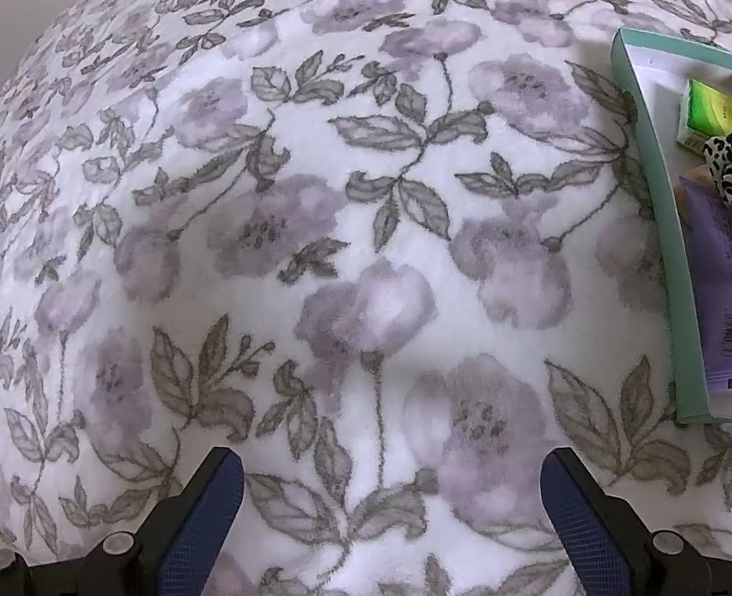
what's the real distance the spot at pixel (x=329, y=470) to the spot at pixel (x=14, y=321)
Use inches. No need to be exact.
11
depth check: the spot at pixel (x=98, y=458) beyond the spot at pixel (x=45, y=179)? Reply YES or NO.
NO
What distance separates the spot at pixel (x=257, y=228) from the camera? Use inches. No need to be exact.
9
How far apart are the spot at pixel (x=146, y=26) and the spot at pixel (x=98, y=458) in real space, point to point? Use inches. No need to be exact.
16
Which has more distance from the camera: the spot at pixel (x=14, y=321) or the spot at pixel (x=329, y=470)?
spot at pixel (x=14, y=321)
